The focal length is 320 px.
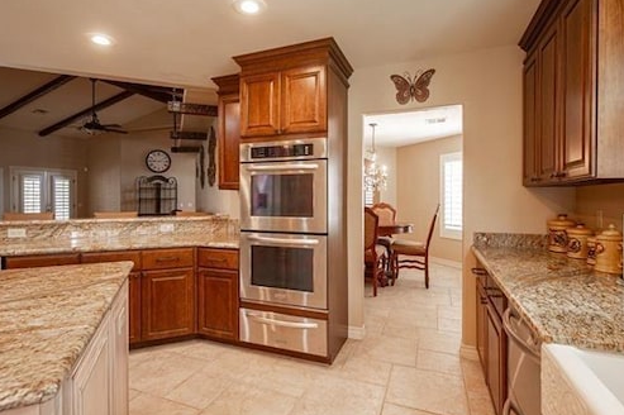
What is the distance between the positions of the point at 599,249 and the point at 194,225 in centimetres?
346

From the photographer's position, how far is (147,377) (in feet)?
7.67

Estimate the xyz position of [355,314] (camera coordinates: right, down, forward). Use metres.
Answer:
(0.40, 1.01, 3.04)

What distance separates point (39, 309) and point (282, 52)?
2239mm

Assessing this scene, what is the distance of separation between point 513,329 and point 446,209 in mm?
5363

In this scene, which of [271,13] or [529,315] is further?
[271,13]

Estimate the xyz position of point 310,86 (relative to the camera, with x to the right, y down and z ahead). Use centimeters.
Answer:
(-1, -95, 247)

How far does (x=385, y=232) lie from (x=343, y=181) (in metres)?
2.05

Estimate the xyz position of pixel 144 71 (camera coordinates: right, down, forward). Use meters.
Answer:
(-1.63, -1.32, 3.02)

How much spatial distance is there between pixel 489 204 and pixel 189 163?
8.17m

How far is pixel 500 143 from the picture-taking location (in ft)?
8.48

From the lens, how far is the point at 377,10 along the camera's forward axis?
2.05 m

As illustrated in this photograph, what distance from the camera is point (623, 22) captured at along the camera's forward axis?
1388 millimetres

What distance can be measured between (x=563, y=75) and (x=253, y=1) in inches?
71.2

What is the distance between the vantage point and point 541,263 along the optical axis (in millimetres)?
1960

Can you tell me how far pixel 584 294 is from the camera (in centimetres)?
136

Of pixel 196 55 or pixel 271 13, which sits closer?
pixel 271 13

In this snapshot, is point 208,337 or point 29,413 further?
point 208,337

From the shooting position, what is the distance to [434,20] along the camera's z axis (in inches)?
85.5

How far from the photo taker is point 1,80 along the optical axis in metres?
5.29

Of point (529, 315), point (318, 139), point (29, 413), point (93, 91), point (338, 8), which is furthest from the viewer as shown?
point (93, 91)

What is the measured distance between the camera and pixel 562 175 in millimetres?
1777

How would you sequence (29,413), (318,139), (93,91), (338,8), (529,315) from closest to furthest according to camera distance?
(29,413) < (529,315) < (338,8) < (318,139) < (93,91)
